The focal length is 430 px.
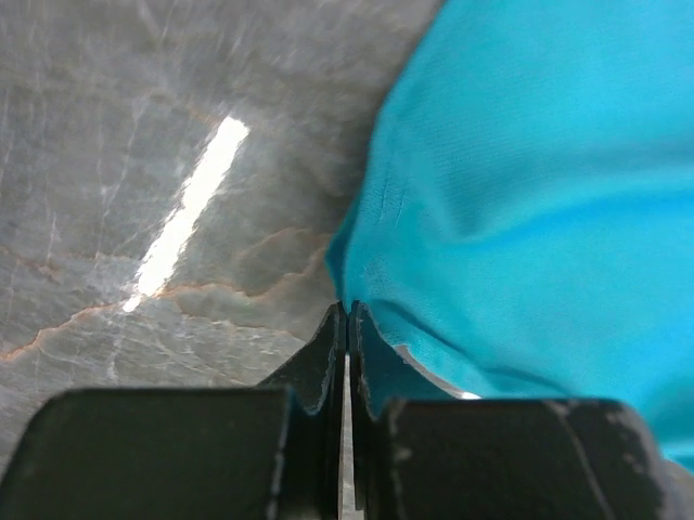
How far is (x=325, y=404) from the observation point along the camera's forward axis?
0.224ft

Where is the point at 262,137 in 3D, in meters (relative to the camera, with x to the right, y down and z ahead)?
(-0.032, -0.045, 0.152)

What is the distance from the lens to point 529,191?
16.5cm

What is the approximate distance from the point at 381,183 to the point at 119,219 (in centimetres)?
9.6

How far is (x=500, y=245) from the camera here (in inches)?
6.75

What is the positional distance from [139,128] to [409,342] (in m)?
0.130

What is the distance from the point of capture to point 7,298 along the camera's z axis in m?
0.154

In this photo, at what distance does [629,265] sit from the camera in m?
0.183

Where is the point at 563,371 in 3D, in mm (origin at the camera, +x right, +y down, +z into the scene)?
(96, 50, 192)

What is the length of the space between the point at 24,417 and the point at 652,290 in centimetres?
26.9

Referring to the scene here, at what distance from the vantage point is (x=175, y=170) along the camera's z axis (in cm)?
15.1

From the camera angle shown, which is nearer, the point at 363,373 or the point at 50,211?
the point at 363,373

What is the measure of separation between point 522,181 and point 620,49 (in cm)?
6.1

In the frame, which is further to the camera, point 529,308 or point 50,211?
point 529,308

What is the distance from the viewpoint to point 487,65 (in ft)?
0.511

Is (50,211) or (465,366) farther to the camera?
(465,366)

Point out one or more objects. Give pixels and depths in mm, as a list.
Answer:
- teal t-shirt (542, 195): 166 mm

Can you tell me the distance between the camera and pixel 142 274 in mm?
158
